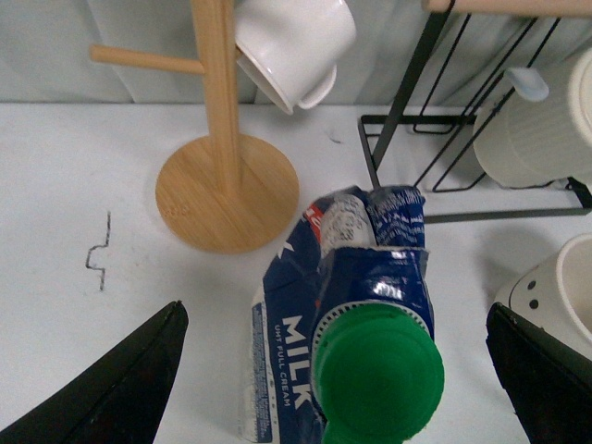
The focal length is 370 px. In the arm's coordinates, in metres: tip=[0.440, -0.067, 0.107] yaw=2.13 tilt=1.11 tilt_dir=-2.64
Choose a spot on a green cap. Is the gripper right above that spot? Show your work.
Green cap: pixel (378, 371)
Going straight down, the gripper lands at: (328, 305)
Offset right in the image ≈ 0.009 m
Offset up in the image ≈ -0.020 m
Image right, in the arm's axes = (cos(yaw), sin(yaw)) = (cos(2.13), sin(2.13)) = (-0.531, 0.848)
Image up, in the arm's axes = (-sin(yaw), cos(yaw)) = (-0.848, -0.531)
Move = offset right · image right + offset up · image up = 0.009 · (-0.531, 0.848) + (-0.020) · (-0.848, -0.531) = (0.012, 0.018) m
Target = tip + move = (0.440, -0.067) + (0.012, 0.018) = (0.452, -0.049) m
Length of the move = √(0.012² + 0.018²) = 0.022 m
Lined up (within 0.02 m)? 0.022 ≥ 0.02, so no
